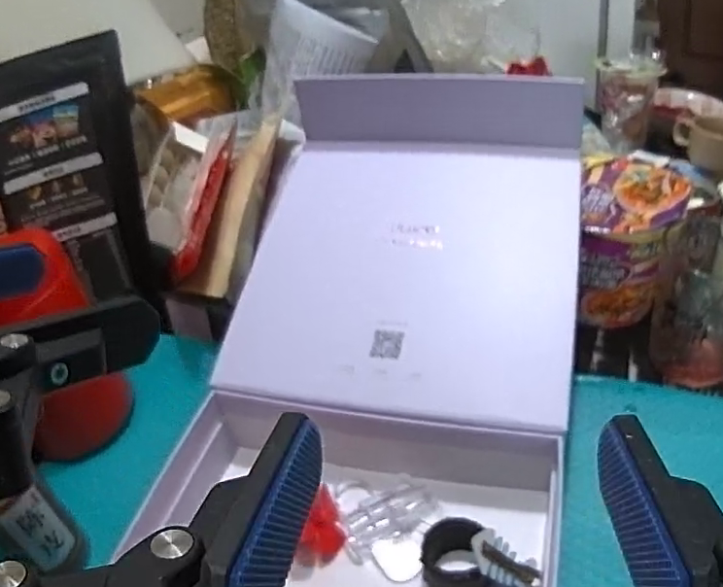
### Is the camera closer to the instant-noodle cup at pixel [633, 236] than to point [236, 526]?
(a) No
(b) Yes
(a)

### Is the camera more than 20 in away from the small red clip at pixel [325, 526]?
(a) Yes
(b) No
(b)

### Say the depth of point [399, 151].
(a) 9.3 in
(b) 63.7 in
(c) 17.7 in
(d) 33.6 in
(c)

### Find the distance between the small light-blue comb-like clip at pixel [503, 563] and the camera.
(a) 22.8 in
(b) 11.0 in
(b)

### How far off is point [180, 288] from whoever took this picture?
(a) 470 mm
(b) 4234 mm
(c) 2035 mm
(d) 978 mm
(a)

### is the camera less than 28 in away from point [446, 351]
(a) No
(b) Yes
(b)

